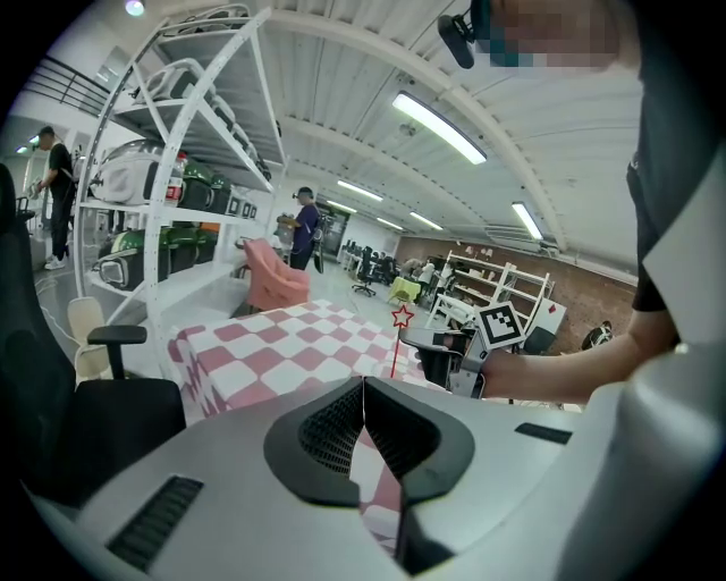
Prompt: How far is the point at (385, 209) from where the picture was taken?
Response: Around 5.06 meters.

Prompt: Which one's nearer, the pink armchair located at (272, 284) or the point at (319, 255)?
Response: The pink armchair located at (272, 284).

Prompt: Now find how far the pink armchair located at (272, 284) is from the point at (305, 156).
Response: Around 4.05 meters.

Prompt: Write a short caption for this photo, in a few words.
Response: Gripper's view of a busy workshop

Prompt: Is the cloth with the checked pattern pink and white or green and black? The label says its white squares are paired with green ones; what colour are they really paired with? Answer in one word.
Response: Pink

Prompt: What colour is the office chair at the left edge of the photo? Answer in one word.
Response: Black

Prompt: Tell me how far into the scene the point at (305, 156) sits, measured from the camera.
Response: Around 3.55 meters.

